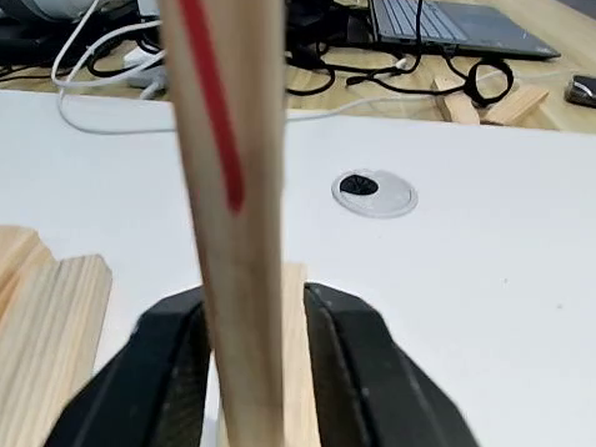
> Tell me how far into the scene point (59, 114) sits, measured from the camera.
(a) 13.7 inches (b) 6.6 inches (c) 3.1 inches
(a)
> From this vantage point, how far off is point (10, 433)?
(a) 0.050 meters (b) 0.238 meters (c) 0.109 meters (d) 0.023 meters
(c)
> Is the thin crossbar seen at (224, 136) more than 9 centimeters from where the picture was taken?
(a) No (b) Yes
(a)
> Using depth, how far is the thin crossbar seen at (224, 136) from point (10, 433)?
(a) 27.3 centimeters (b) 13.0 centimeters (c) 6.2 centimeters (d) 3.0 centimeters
(b)
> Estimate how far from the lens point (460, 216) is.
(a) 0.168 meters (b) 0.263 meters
(b)
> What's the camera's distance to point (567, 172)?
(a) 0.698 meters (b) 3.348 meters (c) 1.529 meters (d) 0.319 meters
(d)
